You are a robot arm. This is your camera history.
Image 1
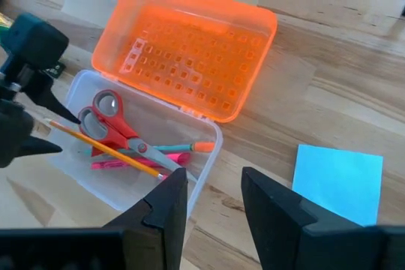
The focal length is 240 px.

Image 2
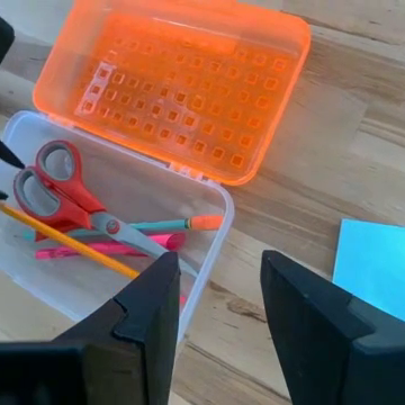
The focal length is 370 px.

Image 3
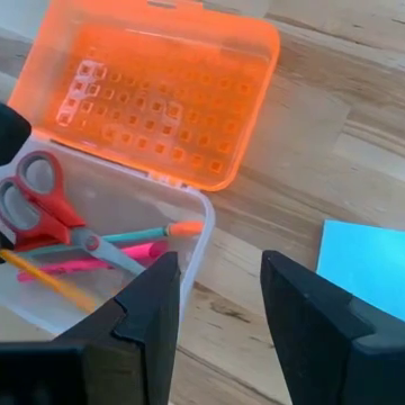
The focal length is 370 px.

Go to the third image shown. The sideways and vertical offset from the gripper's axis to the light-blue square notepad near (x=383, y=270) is 11.9 cm to the right and 7.3 cm down.
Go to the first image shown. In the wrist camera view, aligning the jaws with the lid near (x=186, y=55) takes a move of 2.1 cm to the left and 4.2 cm up.
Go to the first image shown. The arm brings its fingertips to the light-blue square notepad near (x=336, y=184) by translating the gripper 13.0 cm to the right, 7.3 cm down and 11.2 cm forward.
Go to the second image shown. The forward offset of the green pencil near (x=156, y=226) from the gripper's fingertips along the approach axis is 17.6 cm.
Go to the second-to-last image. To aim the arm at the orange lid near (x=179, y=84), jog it 2.2 cm to the left and 4.2 cm up.
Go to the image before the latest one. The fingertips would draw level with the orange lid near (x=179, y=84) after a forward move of 24.2 cm.
